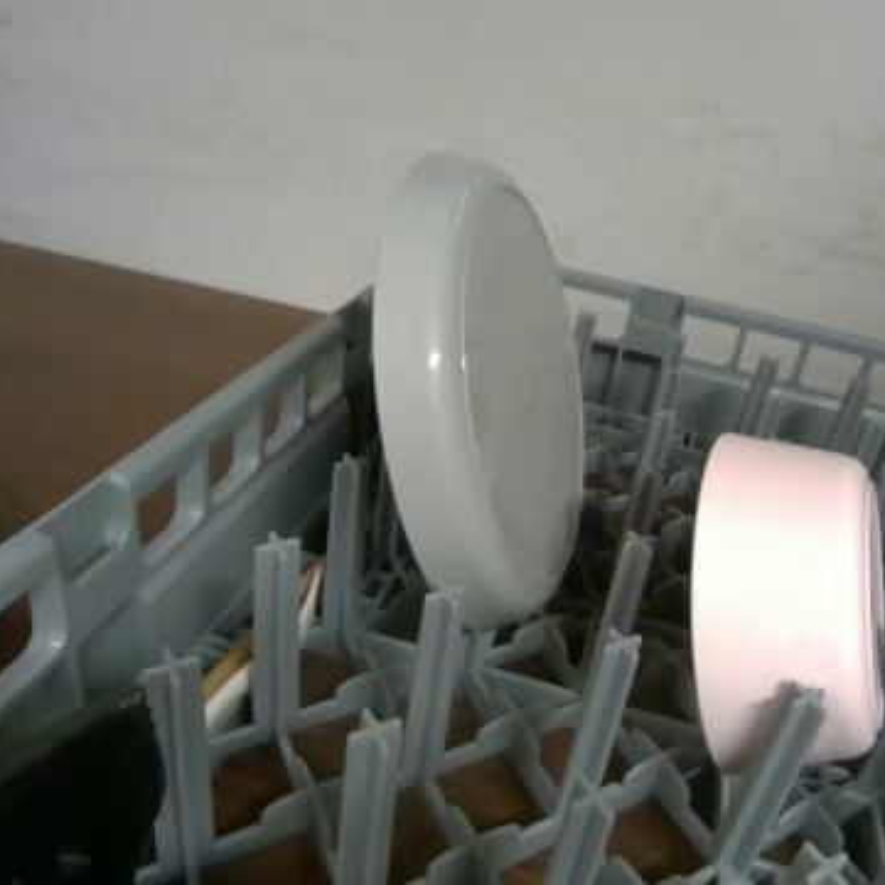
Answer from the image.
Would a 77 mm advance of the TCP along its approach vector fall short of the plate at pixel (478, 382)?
yes
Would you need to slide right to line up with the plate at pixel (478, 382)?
no
